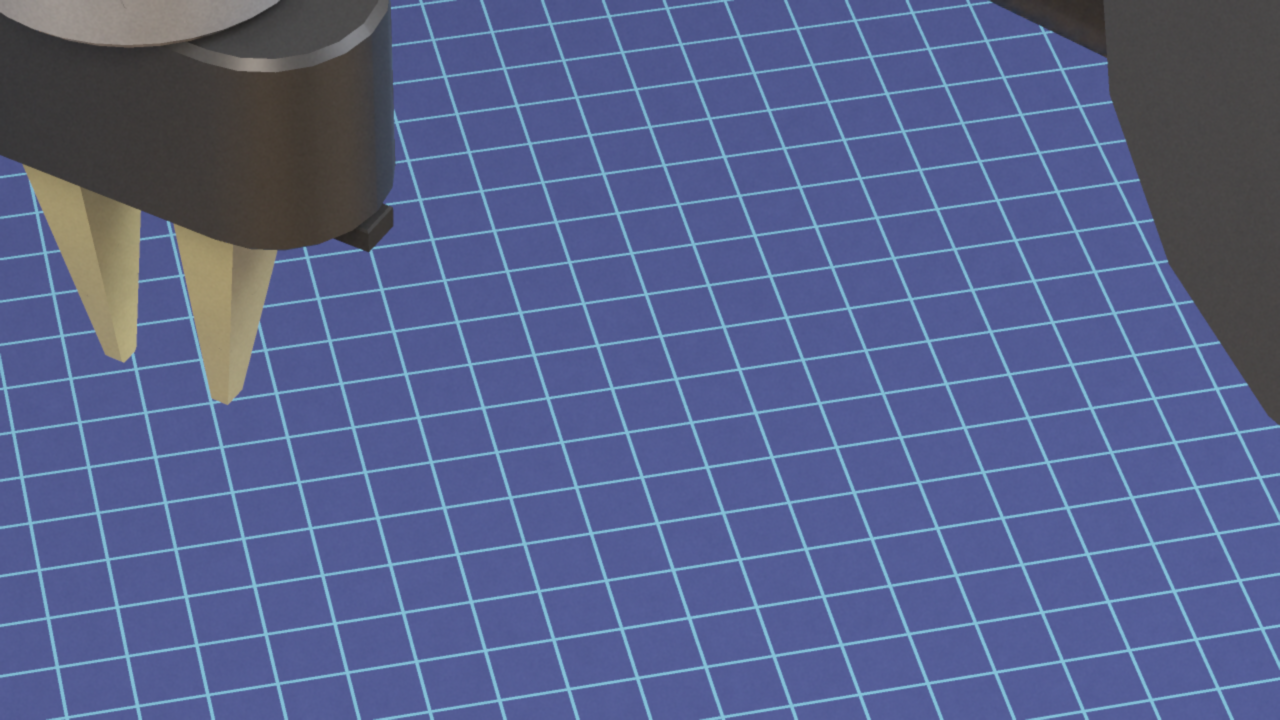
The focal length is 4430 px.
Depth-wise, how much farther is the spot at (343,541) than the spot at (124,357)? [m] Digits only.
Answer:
1.131
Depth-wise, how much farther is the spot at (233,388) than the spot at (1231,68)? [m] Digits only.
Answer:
0.460
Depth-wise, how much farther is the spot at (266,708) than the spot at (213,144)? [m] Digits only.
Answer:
1.144
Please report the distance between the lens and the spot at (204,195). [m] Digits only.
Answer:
0.880
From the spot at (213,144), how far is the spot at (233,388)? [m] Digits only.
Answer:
0.094
